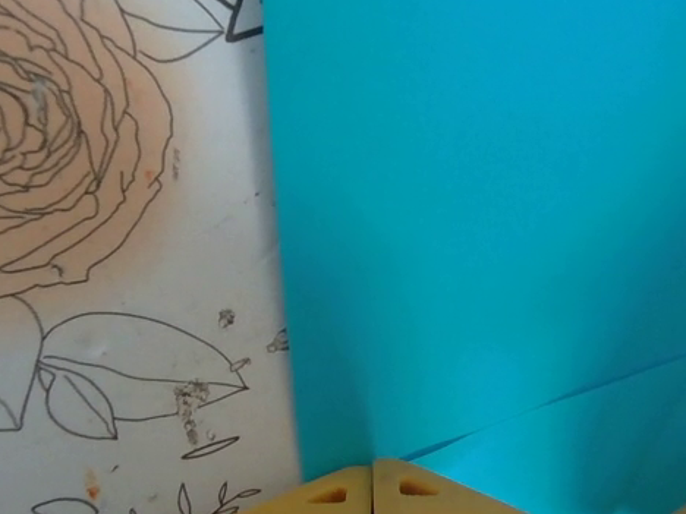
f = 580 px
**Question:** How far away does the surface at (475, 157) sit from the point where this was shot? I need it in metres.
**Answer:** 0.090 m

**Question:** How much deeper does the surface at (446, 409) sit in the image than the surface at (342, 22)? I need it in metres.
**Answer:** 0.021 m

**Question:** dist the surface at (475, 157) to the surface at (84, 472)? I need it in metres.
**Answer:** 0.070 m

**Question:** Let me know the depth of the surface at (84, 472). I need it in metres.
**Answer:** 0.073 m

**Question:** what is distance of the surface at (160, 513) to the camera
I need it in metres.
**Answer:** 0.078 m

